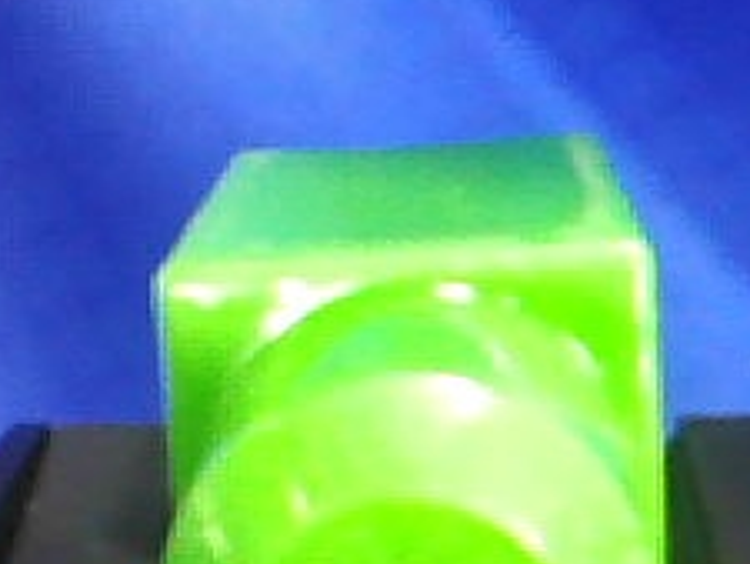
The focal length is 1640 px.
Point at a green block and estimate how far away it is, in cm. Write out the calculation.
Location: (415, 368)
Opposite edges: (170, 542), (664, 537)
Size in pixels = √((664 − 170)² + (542 − 537)²) = 494 px
Actual size ≈ 2.8 cm
Depth = focal length × actual size ÷ size in pixels = 1640 × 2.8 ÷ 494 = 9.3 cm
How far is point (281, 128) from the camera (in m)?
0.396
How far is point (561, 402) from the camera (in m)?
0.095
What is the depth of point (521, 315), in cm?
10.2
